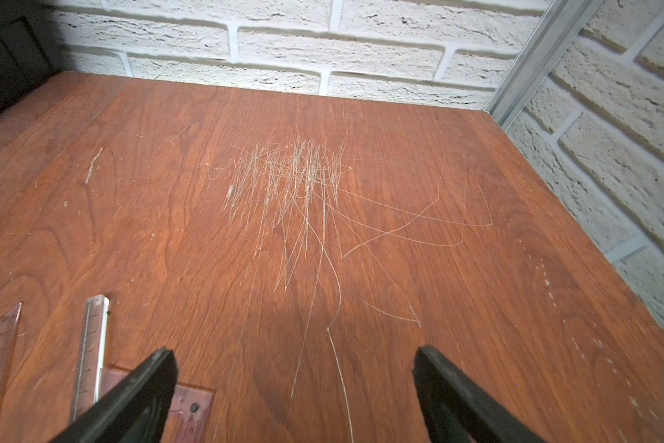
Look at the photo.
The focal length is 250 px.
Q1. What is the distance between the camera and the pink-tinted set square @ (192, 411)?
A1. 0.134 m.

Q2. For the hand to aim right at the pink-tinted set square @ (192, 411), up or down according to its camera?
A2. Down.

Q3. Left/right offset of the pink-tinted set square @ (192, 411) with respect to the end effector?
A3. Left: 0.057 m.

